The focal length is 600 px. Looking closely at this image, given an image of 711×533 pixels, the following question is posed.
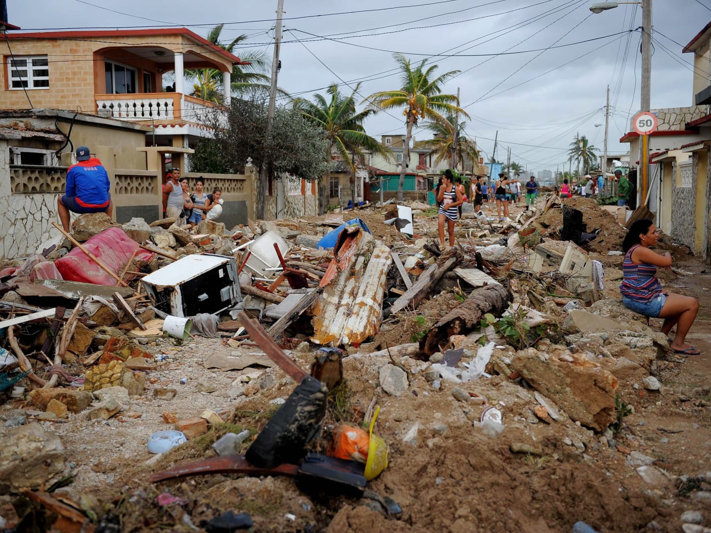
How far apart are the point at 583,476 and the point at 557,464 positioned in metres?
0.19

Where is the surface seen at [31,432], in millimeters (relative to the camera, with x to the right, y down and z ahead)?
(-1995, 1024, 3660)

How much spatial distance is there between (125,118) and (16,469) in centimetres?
1984

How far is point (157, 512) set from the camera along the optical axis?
3054 mm

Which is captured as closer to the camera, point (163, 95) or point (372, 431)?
point (372, 431)

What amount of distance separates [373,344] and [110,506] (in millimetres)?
3927

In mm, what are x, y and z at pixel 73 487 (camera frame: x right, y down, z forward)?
(-1677, 1319, 3544)

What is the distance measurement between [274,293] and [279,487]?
543 centimetres

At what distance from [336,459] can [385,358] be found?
6.17 ft

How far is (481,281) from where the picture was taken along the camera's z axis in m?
7.85

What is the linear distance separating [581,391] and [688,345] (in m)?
2.63

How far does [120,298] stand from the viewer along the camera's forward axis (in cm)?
718

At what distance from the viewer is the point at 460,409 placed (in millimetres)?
4319

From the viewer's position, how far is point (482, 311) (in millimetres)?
6485

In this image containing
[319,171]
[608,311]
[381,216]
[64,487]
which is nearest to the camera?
[64,487]

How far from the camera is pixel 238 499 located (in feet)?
10.5

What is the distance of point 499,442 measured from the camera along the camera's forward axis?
13.0 ft

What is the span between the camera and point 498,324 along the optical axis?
5809 millimetres

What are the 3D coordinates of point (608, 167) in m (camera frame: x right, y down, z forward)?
(24.73, -9.65, 58.39)

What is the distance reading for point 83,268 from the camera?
770cm

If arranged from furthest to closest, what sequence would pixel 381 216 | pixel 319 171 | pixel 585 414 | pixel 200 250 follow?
pixel 319 171
pixel 381 216
pixel 200 250
pixel 585 414

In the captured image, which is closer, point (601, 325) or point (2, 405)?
point (2, 405)
